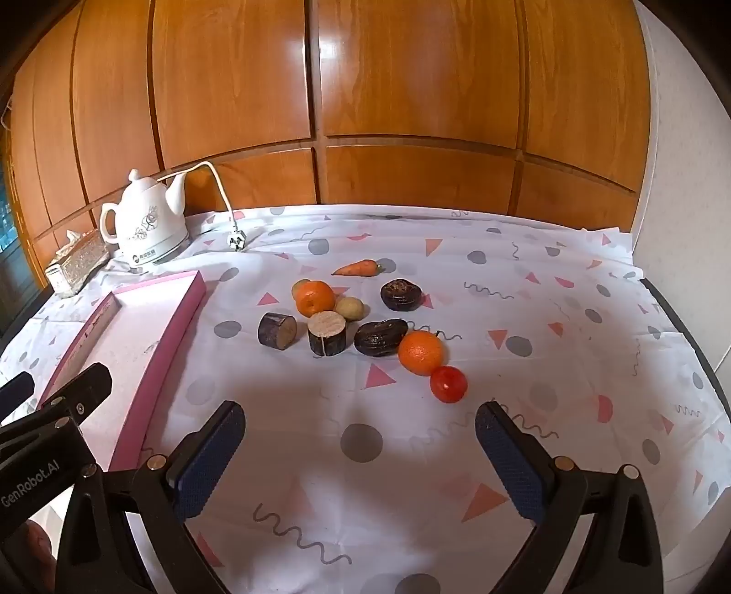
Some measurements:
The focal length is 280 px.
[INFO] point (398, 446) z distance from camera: 7.2 inches.
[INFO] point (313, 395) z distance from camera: 8.6 inches.
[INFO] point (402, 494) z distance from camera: 6.0 inches.
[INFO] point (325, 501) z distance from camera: 5.9 inches.
